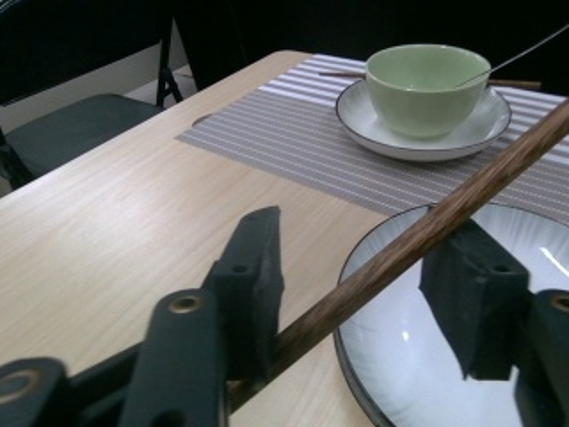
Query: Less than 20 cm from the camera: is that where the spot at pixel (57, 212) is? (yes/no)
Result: no
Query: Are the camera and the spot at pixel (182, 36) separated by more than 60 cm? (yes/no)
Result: yes
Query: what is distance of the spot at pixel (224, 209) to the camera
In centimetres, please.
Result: 35.5 cm
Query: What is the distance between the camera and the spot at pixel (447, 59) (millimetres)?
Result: 404 mm
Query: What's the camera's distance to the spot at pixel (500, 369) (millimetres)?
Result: 72 mm
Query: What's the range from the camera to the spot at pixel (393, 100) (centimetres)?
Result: 35.3 cm
